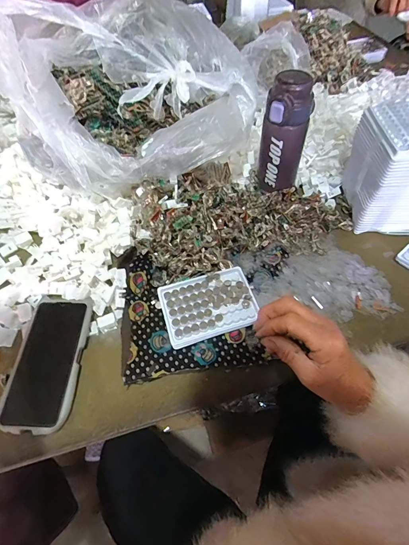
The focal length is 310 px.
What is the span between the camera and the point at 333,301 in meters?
0.450

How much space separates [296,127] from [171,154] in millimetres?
200

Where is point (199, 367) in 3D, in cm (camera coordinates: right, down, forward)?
(-0.6, 12.4, 40.0)

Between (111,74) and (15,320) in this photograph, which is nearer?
(15,320)

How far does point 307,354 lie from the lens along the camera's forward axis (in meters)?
0.311

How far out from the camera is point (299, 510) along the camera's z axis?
0.283m

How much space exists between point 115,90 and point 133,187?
0.594 ft

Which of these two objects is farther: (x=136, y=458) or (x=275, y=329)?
(x=136, y=458)

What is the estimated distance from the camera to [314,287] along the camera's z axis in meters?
0.460

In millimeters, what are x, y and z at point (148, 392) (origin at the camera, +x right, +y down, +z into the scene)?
(-71, 152, 390)

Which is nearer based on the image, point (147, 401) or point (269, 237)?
point (147, 401)

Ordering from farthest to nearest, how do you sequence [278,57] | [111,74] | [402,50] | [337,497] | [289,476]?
[402,50], [278,57], [111,74], [289,476], [337,497]

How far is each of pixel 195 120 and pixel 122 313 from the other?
0.300 m

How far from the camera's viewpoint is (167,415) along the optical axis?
1.244 feet

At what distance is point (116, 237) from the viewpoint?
487mm

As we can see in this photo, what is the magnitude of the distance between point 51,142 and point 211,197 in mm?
253

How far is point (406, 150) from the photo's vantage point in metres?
0.400

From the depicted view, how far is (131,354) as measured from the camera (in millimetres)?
414

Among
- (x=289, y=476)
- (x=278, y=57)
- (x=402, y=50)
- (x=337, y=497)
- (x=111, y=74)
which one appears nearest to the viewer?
(x=337, y=497)

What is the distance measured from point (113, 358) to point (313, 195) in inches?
16.41

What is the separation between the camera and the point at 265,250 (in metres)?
0.507

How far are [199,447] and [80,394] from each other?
71.2cm

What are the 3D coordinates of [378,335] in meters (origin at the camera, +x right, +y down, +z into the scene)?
(0.238, 0.086, 0.422)
